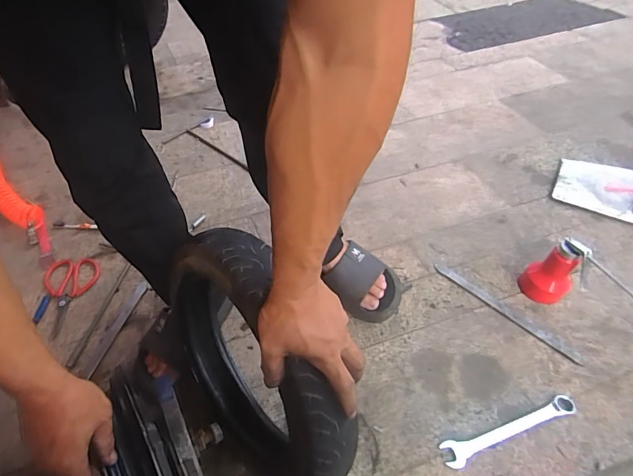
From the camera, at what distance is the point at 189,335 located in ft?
2.143

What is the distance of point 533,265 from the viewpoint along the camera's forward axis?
0.876 metres

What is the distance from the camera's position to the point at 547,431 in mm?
735

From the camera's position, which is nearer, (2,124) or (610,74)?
(2,124)

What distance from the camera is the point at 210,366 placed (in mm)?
656

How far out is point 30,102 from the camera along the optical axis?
1.456 feet

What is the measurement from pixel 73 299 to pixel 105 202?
0.367 meters

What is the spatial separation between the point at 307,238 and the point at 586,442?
2.169 feet

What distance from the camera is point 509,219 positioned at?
1030mm

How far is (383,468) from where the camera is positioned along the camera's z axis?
2.175ft

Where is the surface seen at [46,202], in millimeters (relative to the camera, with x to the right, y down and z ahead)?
(-634, -83, 913)

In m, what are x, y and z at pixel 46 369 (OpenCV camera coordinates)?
(-0.228, 0.111, 0.327)

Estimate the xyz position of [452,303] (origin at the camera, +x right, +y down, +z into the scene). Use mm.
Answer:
(256, 127, 866)

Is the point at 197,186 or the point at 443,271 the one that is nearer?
the point at 443,271

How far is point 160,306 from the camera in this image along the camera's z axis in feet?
2.626

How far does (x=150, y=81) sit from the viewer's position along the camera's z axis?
0.492 metres

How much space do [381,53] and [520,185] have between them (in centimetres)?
97.9

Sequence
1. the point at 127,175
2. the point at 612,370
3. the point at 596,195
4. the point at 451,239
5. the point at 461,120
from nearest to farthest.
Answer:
the point at 127,175
the point at 612,370
the point at 451,239
the point at 596,195
the point at 461,120

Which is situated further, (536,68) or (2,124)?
(536,68)

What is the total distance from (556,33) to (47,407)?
1837mm

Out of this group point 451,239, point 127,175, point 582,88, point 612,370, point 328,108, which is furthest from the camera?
point 582,88

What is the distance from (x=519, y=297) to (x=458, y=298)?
0.399 feet

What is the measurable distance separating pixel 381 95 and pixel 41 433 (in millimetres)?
384
